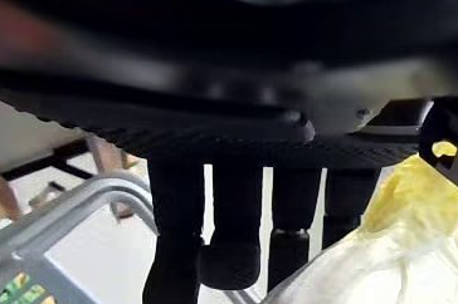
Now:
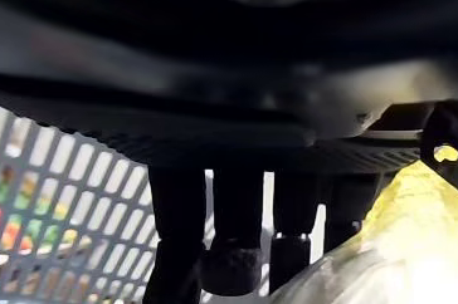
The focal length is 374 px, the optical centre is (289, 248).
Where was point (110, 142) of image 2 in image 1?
on the gripper
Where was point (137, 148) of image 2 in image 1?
on the gripper
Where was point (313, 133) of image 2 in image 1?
on the gripper
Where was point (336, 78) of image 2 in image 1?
on the gripper
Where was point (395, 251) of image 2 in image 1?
moved
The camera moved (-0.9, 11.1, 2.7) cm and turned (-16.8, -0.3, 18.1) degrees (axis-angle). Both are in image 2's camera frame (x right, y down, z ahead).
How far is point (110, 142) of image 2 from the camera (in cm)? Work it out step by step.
Same point in image 1: it moves with the camera, so can't triangulate
Depth ≈ 7.9 cm
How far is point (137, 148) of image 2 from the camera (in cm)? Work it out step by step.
Same point in image 1: it moves with the camera, so can't triangulate
Depth ≈ 8.4 cm
